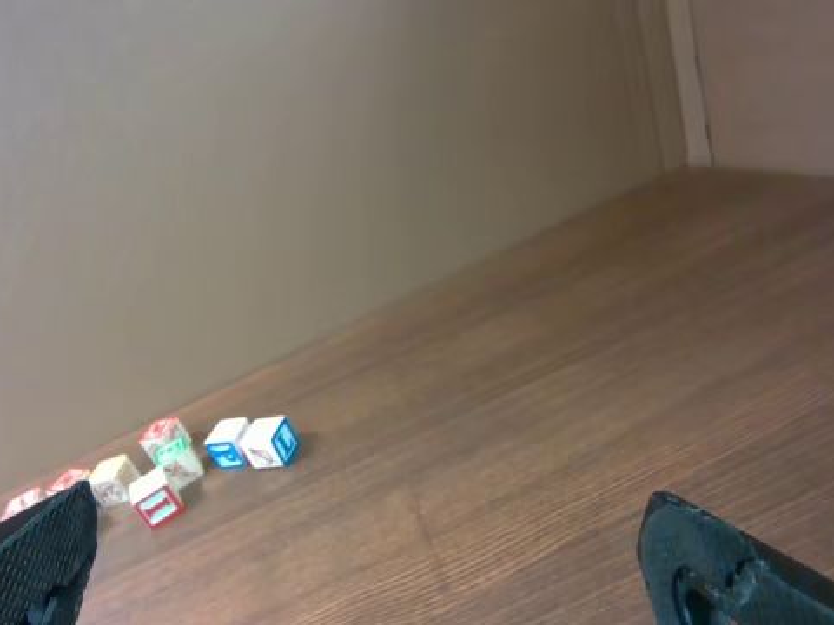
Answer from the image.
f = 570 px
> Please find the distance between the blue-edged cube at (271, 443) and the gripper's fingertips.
365 millimeters
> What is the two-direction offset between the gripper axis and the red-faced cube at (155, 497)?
left 170 millimeters; down 247 millimeters
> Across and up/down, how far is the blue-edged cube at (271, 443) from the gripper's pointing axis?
left 78 millimeters; down 209 millimeters
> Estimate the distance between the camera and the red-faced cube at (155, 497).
443 millimeters
